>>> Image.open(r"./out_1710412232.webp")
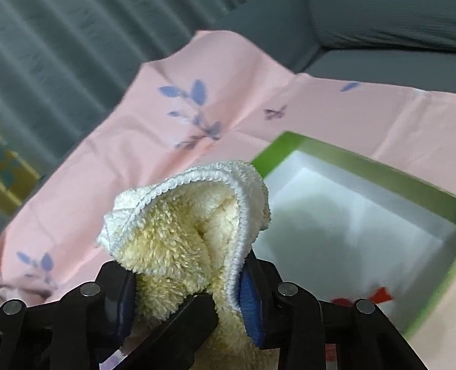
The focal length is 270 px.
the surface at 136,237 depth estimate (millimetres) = 93
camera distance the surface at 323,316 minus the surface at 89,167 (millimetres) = -514
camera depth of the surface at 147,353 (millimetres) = 73
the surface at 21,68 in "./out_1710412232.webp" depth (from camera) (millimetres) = 733
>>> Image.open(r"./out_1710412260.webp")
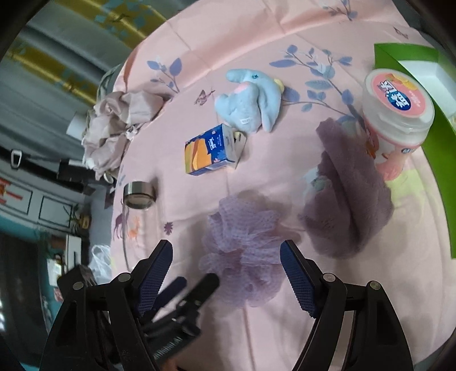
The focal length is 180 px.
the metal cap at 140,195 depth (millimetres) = 303
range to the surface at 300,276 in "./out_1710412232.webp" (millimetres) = 278
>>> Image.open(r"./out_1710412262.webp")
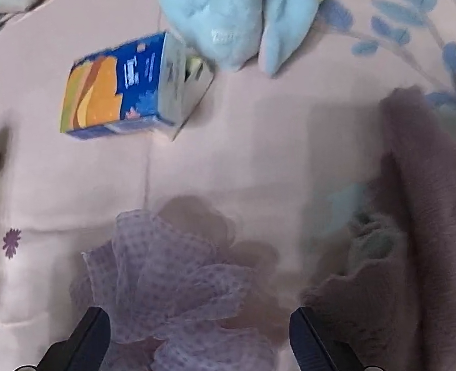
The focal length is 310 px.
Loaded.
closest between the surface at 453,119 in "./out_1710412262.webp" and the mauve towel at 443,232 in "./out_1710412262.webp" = mauve towel at 443,232 in "./out_1710412262.webp"
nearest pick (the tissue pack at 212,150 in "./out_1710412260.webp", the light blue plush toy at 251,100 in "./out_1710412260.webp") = light blue plush toy
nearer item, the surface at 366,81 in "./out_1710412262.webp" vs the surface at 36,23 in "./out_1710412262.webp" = surface at 366,81 in "./out_1710412262.webp"
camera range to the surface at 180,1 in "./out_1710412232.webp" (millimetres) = 964
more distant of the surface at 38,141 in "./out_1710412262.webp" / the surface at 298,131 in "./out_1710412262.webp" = surface at 38,141 in "./out_1710412262.webp"
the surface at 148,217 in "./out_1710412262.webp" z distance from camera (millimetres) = 134
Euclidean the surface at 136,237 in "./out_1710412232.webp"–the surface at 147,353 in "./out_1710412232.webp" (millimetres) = 43
